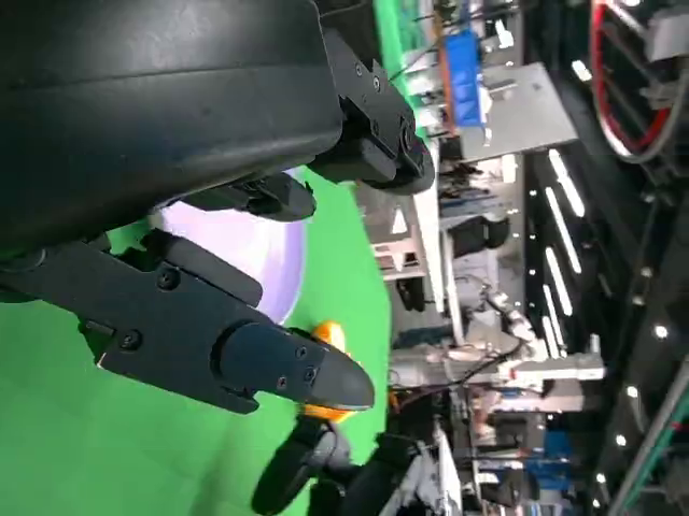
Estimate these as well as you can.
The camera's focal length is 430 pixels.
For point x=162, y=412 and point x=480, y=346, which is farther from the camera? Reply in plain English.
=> Between point x=162, y=412 and point x=480, y=346, the object deeper in the scene is point x=480, y=346.
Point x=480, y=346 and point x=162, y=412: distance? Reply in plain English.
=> Point x=162, y=412 lies at a distance from point x=480, y=346 of about 2.74 m.
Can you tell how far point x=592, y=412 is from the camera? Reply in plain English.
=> The z-distance from the camera to point x=592, y=412 is 5.77 m.
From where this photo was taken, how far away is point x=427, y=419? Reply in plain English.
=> The camera is separated from point x=427, y=419 by 2.89 m.
